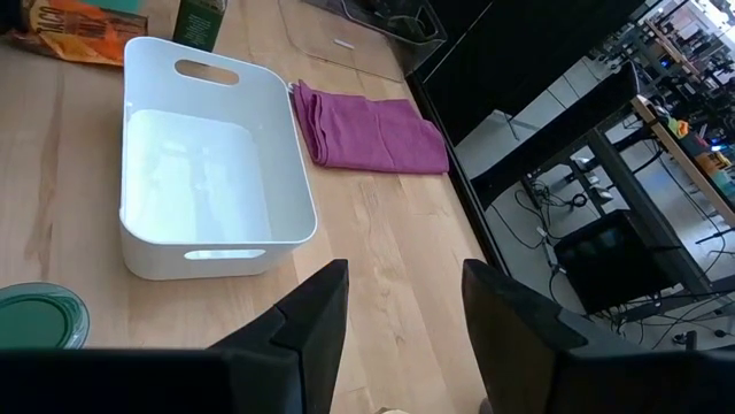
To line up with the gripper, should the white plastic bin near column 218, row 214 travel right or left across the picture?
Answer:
right
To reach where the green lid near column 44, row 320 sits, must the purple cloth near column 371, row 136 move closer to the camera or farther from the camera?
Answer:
closer
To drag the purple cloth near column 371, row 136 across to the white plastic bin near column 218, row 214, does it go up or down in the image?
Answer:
down
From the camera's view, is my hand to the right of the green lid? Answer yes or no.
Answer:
yes
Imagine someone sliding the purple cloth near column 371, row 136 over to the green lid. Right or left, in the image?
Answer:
left
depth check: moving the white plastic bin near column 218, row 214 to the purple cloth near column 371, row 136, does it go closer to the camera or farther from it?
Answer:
farther
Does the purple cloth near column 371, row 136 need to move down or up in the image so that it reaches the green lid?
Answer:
down
